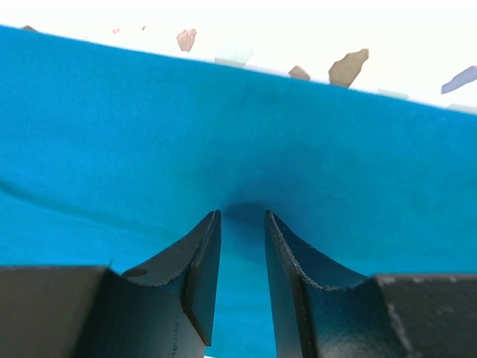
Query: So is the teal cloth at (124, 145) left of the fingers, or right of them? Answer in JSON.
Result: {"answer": "left"}
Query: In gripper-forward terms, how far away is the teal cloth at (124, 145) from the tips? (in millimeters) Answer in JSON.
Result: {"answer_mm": 32}
